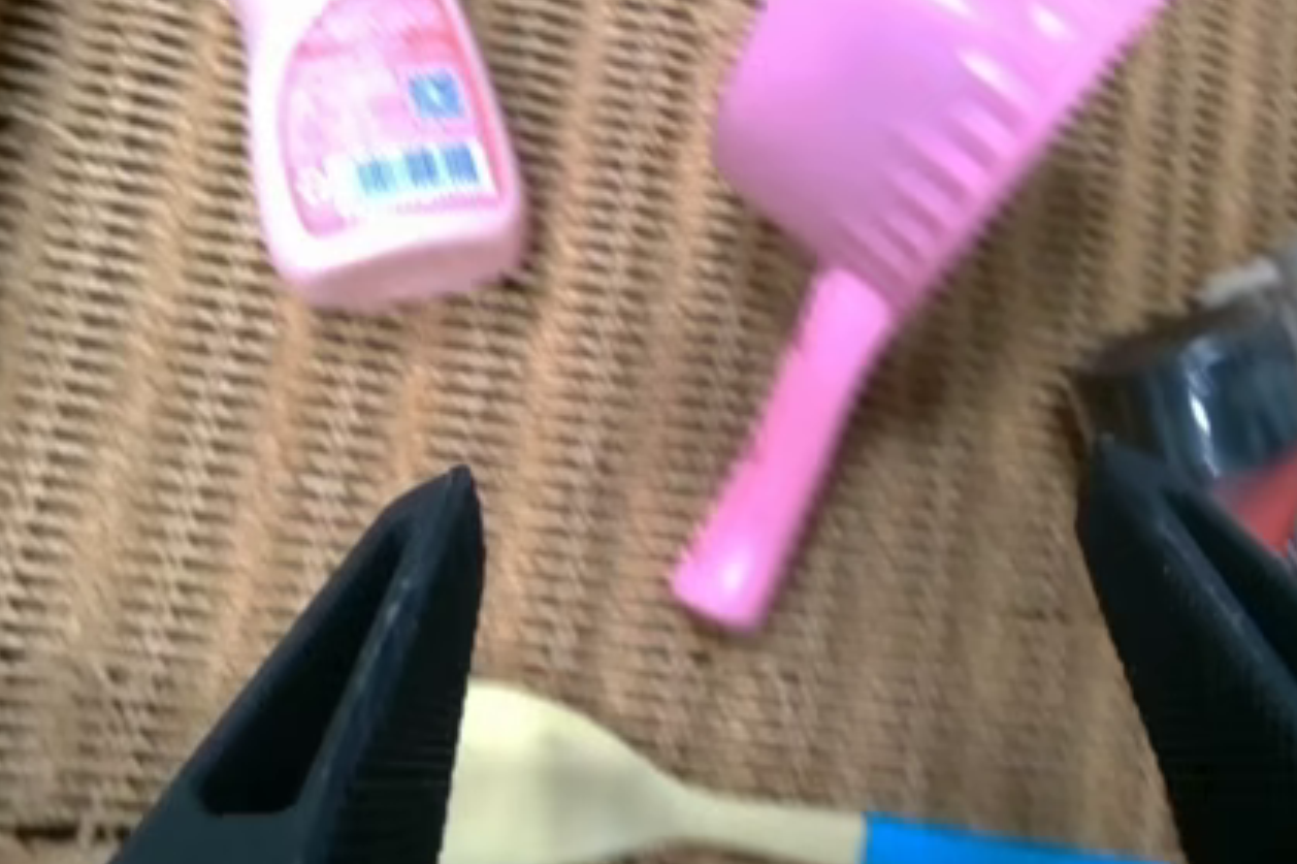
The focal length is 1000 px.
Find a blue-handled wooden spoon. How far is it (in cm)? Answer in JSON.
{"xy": [750, 843], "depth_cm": 20.9}
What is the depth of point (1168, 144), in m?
0.266
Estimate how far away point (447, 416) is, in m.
0.231
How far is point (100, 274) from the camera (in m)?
0.221
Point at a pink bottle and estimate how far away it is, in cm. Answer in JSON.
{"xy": [373, 125], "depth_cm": 20.2}
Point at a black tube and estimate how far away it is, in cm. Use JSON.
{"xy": [1252, 435], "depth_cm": 20.6}
